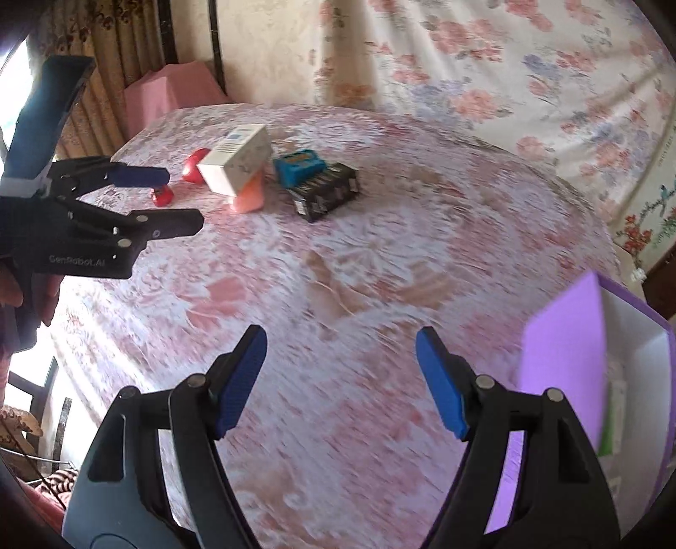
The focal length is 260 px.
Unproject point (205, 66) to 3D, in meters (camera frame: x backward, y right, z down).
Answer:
(-0.717, -0.555, -0.799)

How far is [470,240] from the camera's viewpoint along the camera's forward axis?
0.308 metres

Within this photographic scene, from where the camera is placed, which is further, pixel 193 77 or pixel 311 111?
pixel 193 77

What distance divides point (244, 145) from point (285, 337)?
23.2 cm

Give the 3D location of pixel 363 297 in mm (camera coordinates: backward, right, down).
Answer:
(-258, 22, 34)

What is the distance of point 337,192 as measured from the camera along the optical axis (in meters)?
0.316

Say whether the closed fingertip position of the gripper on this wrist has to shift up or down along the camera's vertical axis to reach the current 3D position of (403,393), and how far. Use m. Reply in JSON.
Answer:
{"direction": "down", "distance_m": 0.078}

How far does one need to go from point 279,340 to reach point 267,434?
3.51 inches

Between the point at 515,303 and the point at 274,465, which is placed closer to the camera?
the point at 274,465

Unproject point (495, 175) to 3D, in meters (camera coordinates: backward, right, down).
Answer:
(-0.407, 0.288, -0.163)

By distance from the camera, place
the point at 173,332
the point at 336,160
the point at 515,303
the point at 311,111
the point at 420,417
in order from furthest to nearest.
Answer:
the point at 311,111 → the point at 336,160 → the point at 515,303 → the point at 173,332 → the point at 420,417

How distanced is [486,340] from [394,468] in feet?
0.507

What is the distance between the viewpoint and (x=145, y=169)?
6.35 inches

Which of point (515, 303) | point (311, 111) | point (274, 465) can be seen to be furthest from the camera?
point (311, 111)

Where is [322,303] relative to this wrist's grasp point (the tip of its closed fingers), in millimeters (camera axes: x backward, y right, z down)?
(-123, -20, 3)

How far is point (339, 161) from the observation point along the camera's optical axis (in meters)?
0.398

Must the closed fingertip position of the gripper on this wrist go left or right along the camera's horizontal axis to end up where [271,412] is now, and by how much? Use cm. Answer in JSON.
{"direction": "left", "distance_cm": 6.2}

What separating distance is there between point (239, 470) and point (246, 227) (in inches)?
10.85

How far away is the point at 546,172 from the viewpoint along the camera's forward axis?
0.451 m

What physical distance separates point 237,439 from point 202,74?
1153 mm

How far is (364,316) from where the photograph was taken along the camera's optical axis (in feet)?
0.809

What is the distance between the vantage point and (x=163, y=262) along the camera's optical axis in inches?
11.15

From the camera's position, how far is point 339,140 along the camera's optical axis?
0.442 meters

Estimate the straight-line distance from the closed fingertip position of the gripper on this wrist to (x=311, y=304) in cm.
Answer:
12.6

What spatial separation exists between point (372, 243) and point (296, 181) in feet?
0.420

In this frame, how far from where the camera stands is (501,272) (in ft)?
0.919
